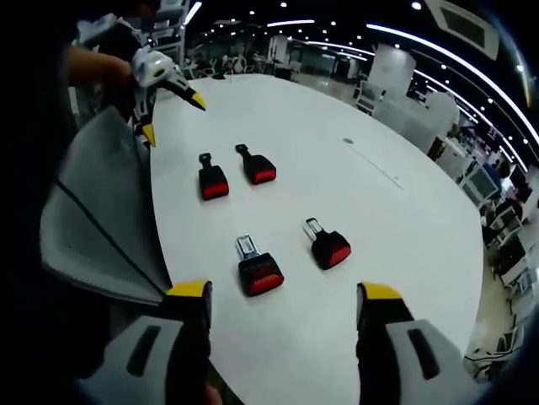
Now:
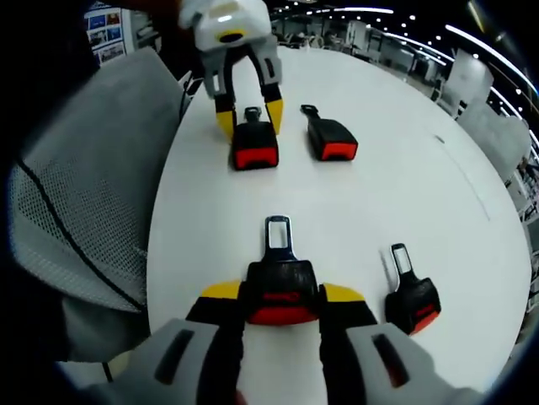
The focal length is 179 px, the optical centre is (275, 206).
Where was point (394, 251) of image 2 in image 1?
[309, 223]
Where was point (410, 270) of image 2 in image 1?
[322, 230]
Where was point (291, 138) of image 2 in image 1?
[233, 171]
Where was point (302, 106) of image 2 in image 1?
[236, 146]
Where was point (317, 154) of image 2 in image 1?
[251, 181]
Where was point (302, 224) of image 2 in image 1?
[252, 222]
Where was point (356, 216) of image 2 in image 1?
[282, 211]
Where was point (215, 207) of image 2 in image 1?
[200, 224]
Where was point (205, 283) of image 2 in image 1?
[208, 266]
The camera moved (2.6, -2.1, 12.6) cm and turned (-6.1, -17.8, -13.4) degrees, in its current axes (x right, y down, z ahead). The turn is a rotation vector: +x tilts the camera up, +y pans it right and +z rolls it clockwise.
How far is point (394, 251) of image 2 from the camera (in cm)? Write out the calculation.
Same point in image 1: (309, 223)
Lens distortion: too large to triangulate
Depth ≈ 13.8 cm
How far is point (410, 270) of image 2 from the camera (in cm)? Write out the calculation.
Same point in image 1: (322, 230)
Lens distortion: too large to triangulate
Depth ≈ 12.1 cm
